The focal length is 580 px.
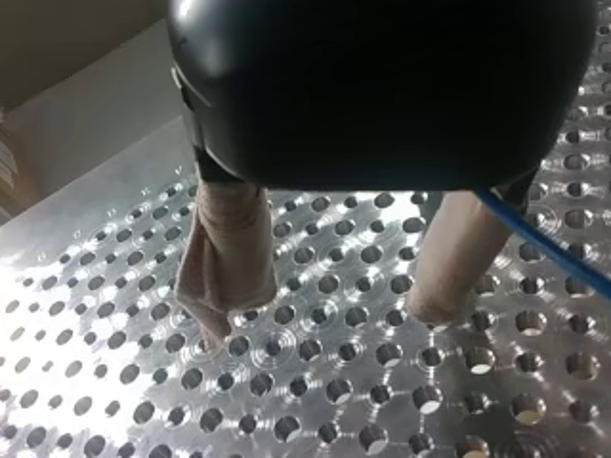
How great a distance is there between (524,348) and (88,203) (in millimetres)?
230

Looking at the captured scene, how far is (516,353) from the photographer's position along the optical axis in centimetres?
17.2

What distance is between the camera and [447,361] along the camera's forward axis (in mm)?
178

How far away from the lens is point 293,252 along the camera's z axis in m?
0.23

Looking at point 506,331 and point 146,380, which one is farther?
point 146,380

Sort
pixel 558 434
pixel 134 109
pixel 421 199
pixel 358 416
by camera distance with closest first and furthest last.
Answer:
pixel 558 434 < pixel 358 416 < pixel 421 199 < pixel 134 109

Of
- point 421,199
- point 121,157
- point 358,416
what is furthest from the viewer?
point 121,157

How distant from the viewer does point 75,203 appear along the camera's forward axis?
313 millimetres

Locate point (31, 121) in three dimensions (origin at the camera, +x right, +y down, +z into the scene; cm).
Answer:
(-93.2, -36.7, 201.4)

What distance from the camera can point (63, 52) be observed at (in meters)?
2.16

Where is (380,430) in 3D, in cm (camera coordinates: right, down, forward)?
(2.2, 6.0, 17.0)

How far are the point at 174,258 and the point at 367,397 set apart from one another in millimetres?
115

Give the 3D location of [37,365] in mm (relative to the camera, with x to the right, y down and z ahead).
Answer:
(-110, 56, 239)

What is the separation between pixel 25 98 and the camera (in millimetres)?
2150

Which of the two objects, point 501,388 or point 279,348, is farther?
point 279,348

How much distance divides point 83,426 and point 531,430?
0.500 ft

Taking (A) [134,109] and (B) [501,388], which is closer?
(B) [501,388]

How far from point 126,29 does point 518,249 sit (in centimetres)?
231.8

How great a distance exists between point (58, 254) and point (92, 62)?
7.007 ft

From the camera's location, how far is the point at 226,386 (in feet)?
0.66

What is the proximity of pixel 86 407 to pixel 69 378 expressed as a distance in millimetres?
19

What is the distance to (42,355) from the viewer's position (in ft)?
0.79

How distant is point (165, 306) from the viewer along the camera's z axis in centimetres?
23.7
